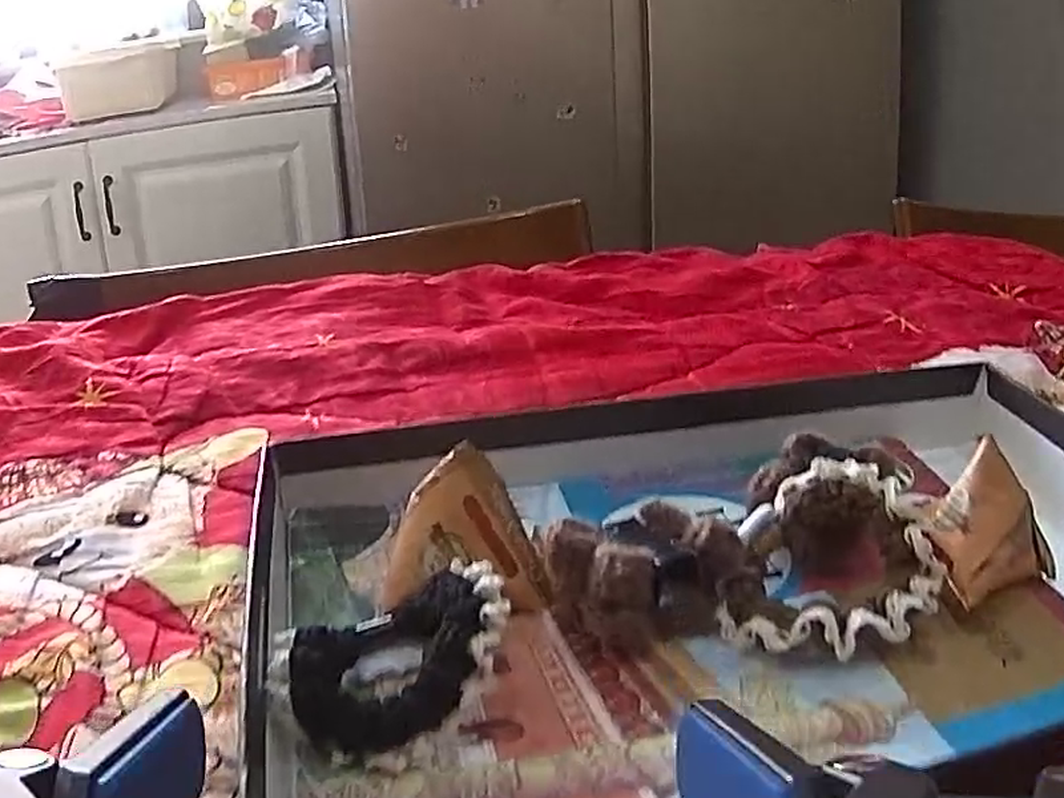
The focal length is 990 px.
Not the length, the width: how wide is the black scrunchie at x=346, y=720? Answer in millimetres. 53 millimetres.
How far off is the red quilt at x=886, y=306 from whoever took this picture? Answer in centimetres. 57.9 centimetres.
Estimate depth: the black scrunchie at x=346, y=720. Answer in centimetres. 25.9 centimetres.
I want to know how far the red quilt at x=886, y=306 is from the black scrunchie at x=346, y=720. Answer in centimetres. 47.3 centimetres.
